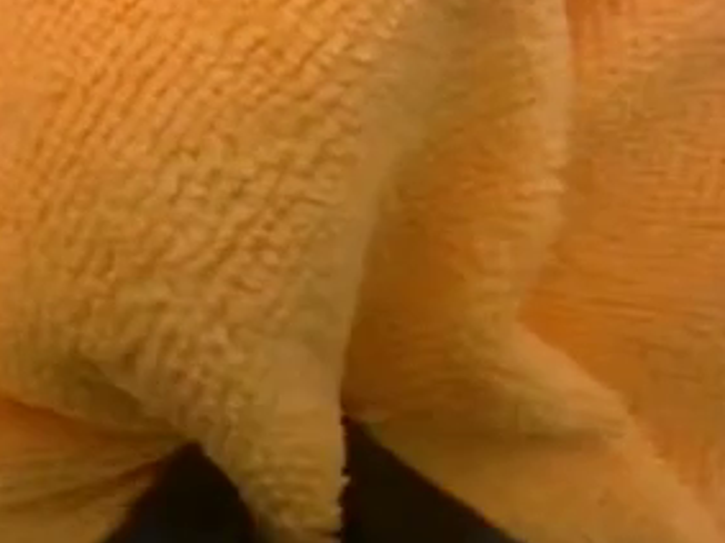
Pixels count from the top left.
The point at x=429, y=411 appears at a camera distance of 10 cm.
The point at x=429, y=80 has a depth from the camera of 8 cm.
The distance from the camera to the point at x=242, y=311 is 8 cm.
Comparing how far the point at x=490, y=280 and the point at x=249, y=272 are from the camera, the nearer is the point at x=249, y=272.
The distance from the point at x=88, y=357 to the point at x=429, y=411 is 4 cm.
